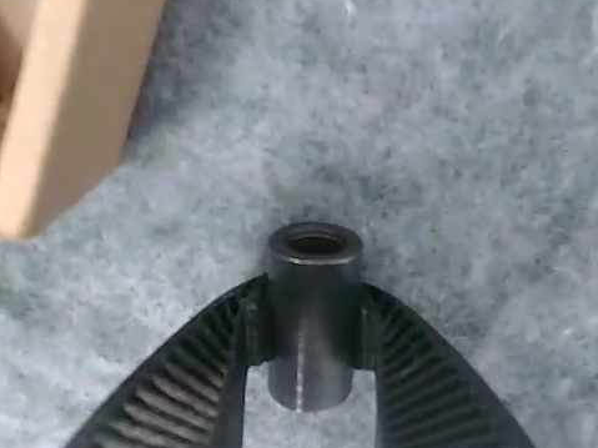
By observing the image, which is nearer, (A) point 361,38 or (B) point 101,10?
(B) point 101,10

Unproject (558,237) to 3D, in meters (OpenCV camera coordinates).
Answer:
(0.055, 0.003, 0.115)

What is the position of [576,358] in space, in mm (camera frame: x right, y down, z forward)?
(62, 30, 122)

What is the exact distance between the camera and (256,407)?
130mm

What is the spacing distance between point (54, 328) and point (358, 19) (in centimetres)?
9.2

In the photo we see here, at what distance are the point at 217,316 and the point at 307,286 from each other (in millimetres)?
19

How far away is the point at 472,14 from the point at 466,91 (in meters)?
0.015

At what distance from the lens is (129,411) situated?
91 mm

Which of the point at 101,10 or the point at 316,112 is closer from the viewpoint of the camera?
the point at 101,10

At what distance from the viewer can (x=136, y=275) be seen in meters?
0.124

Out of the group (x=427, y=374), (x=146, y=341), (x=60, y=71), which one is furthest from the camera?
(x=146, y=341)

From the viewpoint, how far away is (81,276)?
125 mm

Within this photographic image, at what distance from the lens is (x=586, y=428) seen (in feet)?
0.414

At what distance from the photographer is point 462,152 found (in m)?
0.112

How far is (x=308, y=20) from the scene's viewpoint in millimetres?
108

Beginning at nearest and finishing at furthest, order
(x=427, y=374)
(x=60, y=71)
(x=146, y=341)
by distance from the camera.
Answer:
(x=60, y=71) < (x=427, y=374) < (x=146, y=341)

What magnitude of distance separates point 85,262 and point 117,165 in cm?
2.3

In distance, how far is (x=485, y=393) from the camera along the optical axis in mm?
91

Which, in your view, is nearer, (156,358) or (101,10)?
(101,10)

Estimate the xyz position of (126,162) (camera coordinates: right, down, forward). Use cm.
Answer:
(-3.5, -1.3, 11.8)

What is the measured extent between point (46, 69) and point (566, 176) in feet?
0.311

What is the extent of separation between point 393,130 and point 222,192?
0.038 meters

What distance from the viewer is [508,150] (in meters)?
0.111
